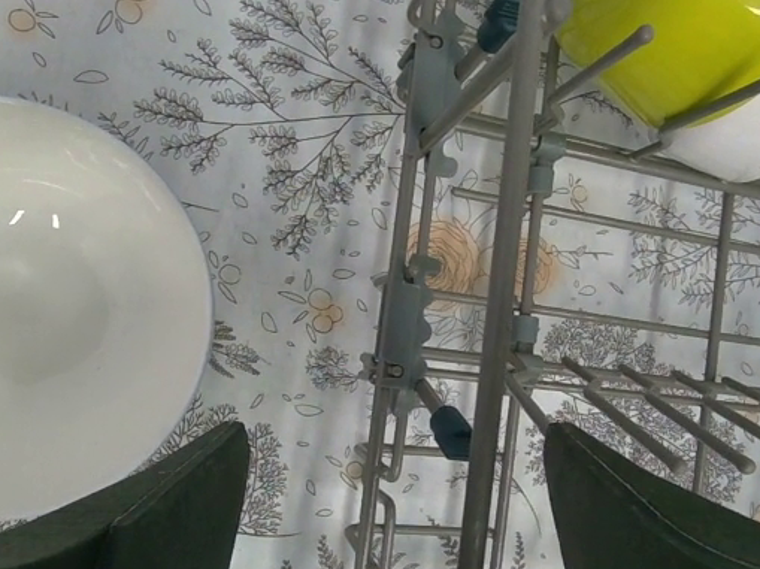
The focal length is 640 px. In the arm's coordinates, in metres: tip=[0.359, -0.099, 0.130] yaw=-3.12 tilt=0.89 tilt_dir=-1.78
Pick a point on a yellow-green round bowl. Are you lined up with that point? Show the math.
Yellow-green round bowl: at (738, 30)
Spot straight below the gripper: (399, 428)
Offset right in the image ≈ 0.098 m
Offset up in the image ≈ 0.108 m
Image right, in the arm's axes = (cos(yaw), sin(yaw)) = (cos(-3.12), sin(-3.12)) = (-1.000, -0.022)
Image up, in the arm's axes = (-sin(yaw), cos(yaw)) = (0.022, -1.000)
Move = offset right * image right + offset up * image up = 0.098 * (-1.000, -0.022) + 0.108 * (0.022, -1.000) = (-0.096, -0.110) m
Target = tip + move = (0.359, -0.099) + (-0.096, -0.110) = (0.263, -0.209) m
Length of the move = sqrt((-0.096)^2 + (-0.110)^2) = 0.146 m
Lined up (within 0.02 m)? 0.146 >= 0.02, so no
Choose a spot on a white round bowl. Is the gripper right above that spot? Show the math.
White round bowl: at (747, 142)
Spot straight below the gripper: (399, 428)
Offset right in the image ≈ 0.129 m
Offset up in the image ≈ 0.087 m
Image right, in the arm's axes = (cos(yaw), sin(yaw)) = (cos(-3.12), sin(-3.12)) = (-1.000, -0.022)
Image up, in the arm's axes = (-sin(yaw), cos(yaw)) = (0.022, -1.000)
Move = offset right * image right + offset up * image up = 0.129 * (-1.000, -0.022) + 0.087 * (0.022, -1.000) = (-0.127, -0.090) m
Target = tip + move = (0.359, -0.099) + (-0.127, -0.090) = (0.232, -0.189) m
Length of the move = sqrt((-0.127)^2 + (-0.090)^2) = 0.156 m
Lined up (within 0.02 m)? 0.156 >= 0.02, so no
